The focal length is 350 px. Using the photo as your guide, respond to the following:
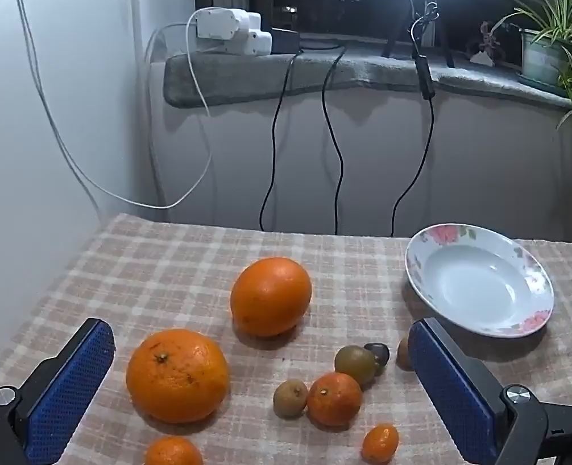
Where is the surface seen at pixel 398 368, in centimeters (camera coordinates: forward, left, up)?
(27.1, -9.7, -11.5)

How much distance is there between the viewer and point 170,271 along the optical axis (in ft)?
1.197

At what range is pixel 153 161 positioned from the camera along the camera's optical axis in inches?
23.27

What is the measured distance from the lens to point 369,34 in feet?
3.673

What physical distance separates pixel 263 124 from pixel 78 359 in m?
0.510

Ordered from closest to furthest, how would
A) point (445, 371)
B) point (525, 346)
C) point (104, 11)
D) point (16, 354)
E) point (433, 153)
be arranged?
1. point (445, 371)
2. point (16, 354)
3. point (525, 346)
4. point (104, 11)
5. point (433, 153)

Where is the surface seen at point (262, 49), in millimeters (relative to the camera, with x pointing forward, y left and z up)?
(483, 33, 279)

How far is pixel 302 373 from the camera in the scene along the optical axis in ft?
0.880

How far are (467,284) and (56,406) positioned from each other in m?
0.381

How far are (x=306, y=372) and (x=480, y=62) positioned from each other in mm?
1128

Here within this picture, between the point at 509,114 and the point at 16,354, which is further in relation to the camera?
the point at 509,114

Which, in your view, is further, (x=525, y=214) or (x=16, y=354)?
(x=525, y=214)

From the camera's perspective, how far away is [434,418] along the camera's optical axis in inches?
8.91

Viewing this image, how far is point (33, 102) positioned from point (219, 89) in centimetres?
29.5

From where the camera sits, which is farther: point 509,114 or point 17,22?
point 509,114

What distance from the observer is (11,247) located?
0.869 feet

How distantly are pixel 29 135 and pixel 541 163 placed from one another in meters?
0.793

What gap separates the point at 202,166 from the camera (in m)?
0.592

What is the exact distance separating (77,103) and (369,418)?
45.3 centimetres

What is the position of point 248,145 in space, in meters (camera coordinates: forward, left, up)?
(0.566, 0.061, 0.144)

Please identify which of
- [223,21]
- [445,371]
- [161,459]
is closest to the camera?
[445,371]

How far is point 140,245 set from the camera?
400mm

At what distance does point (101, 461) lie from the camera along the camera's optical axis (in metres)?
0.182
